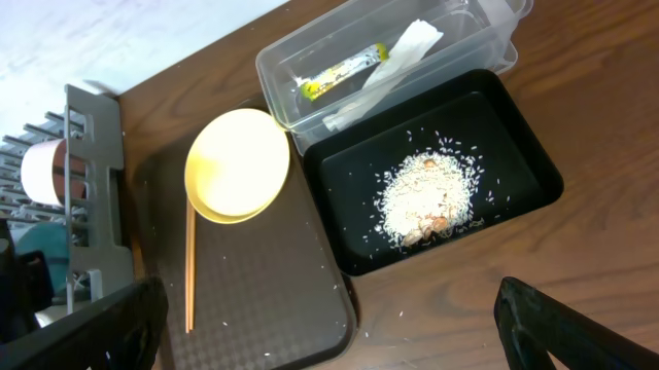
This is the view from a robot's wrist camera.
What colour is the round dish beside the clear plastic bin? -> Pale yellow
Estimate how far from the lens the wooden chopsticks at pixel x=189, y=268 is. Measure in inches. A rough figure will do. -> 20 inches.
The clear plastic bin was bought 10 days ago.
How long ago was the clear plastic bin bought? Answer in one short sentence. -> The clear plastic bin was bought 10 days ago.
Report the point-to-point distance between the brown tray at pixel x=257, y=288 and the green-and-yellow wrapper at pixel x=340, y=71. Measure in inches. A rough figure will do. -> 13 inches.
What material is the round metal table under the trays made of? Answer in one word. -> Wood
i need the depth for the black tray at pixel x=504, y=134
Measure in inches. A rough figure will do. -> 17 inches.
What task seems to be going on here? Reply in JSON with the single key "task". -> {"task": "handling or cleaning up spilled white grains"}
